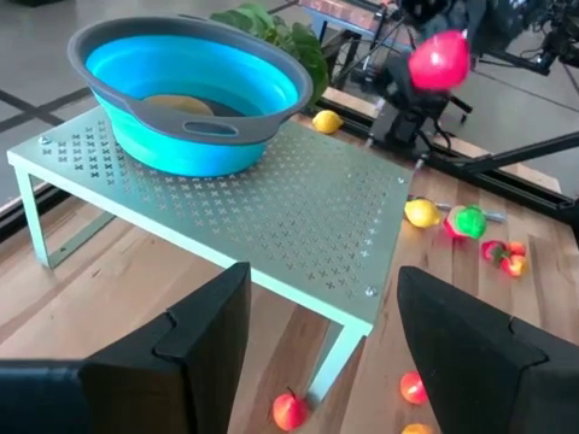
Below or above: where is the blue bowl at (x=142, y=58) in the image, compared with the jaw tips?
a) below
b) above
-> b)
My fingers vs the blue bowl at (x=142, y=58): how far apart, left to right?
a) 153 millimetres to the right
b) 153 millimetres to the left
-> b)
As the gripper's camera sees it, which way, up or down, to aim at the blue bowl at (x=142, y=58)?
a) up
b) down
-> a)
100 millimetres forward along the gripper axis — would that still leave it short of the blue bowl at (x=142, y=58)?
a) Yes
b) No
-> a)
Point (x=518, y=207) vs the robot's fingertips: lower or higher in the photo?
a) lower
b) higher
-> b)
